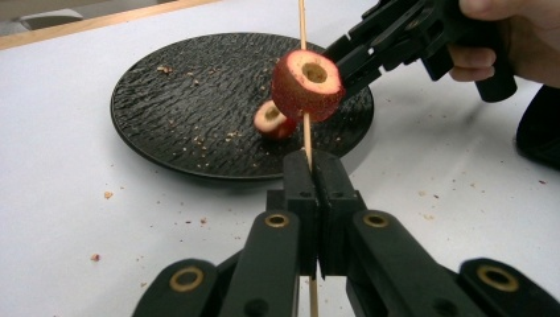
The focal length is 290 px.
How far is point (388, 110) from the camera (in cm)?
26.5
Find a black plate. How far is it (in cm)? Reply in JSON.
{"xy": [184, 108], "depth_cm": 22.9}
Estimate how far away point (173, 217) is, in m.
0.17
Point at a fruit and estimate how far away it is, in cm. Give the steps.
Pixel: (308, 89)
Endpoints: (272, 85), (341, 85)
Span in pixels = 341 - 272 = 69 px
Real span ≈ 2.4 cm
Depth = focal length × real span / span in pixels = 290 × 2.4 / 69 = 10.1 cm
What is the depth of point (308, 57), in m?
0.10
